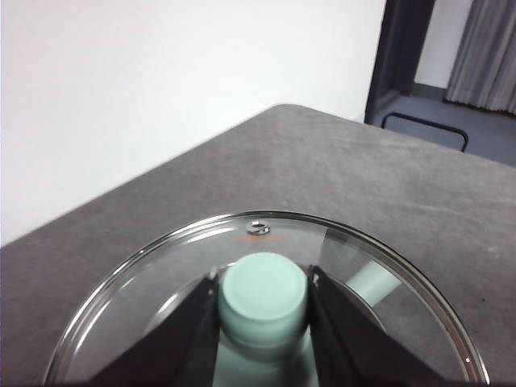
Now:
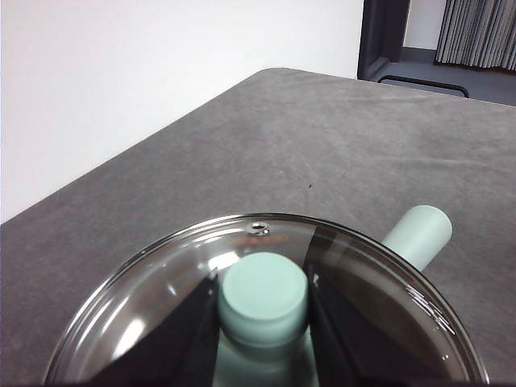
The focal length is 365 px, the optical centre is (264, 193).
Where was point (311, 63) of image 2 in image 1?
[322, 99]
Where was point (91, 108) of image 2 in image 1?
[129, 132]
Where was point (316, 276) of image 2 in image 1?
on the gripper
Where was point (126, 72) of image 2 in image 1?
[161, 103]
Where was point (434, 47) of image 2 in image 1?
[445, 86]
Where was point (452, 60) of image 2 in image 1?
[461, 100]
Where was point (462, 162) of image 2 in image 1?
[440, 209]
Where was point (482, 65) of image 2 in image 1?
[489, 108]
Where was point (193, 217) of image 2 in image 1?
hidden
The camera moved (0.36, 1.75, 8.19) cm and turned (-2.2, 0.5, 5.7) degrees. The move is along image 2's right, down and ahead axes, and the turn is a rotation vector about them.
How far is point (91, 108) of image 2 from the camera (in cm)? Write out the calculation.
In image 1: (129, 132)
Lens distortion: small
Corrected for the turn = (129, 132) rotated by (2.2, -0.5, -5.7) degrees = (118, 131)
Shift in x = 118 - 91 = 27 px
Pixels from centre = 118 - 264 = -146 px
Depth = (focal length · move right - pixels from centre · move ahead) / shift = (365 · 0.36 - (-146) · 8.19) / 27 = (131.4 - (-1195.74)) / 27 = 1327.14 / 27 = 49.2 cm
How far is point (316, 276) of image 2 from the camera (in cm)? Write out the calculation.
In image 1: it moves with the camera, so can't triangulate
Estimated depth ≈ 11.2 cm
